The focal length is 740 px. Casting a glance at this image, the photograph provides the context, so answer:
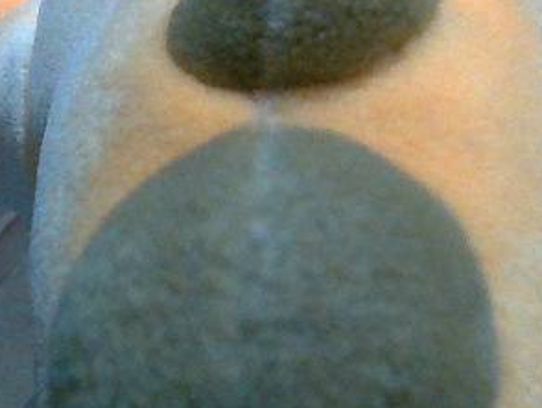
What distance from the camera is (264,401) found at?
6.5cm

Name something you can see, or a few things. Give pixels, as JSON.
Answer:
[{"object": "plush toy", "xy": [386, 180]}]

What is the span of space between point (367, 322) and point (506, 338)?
16mm

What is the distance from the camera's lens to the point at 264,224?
0.072 meters

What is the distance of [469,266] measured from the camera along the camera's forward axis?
0.246 feet

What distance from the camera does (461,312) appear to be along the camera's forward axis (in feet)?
0.239

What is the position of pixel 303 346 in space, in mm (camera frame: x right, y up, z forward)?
(3, -13, 68)

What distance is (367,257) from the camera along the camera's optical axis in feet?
0.234

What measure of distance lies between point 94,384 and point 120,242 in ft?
0.049

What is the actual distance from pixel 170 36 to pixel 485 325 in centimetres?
4.3

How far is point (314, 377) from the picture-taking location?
67mm

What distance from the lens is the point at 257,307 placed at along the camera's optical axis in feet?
0.224

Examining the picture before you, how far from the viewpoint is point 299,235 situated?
0.235 feet

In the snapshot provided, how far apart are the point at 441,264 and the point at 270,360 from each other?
20 mm

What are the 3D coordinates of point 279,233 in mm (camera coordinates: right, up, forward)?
(1, -3, 71)
